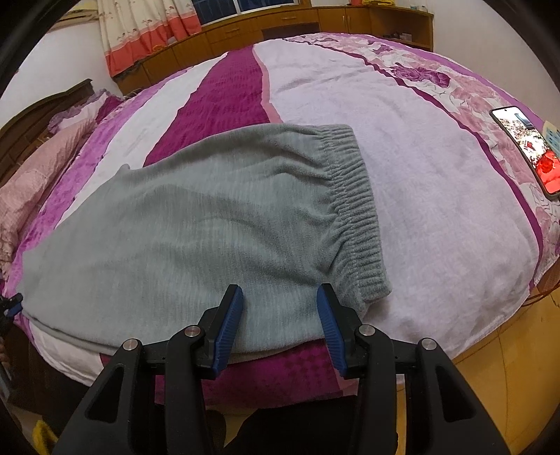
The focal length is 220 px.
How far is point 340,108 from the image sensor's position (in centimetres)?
19.9

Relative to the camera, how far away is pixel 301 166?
0.448 feet

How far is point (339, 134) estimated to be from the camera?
0.133 metres

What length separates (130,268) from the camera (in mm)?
138

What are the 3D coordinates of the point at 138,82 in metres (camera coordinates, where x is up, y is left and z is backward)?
(1.697, 1.573, -1.542)

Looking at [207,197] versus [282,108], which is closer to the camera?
[207,197]

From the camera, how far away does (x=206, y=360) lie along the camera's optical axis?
6.2cm

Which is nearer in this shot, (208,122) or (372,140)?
(372,140)

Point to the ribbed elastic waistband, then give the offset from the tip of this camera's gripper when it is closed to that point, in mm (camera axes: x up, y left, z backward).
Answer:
[354,195], offset (59, -41, 11)

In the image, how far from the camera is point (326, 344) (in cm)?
10.2

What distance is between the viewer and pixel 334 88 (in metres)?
0.235

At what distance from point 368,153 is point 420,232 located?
0.074 m

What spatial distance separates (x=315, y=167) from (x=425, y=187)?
81mm

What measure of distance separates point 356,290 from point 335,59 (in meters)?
0.457

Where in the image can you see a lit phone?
(525, 147)

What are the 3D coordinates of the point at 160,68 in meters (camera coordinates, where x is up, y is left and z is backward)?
(1.775, 1.267, -1.493)

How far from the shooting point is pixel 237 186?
0.145 meters

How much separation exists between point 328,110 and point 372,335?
219 mm
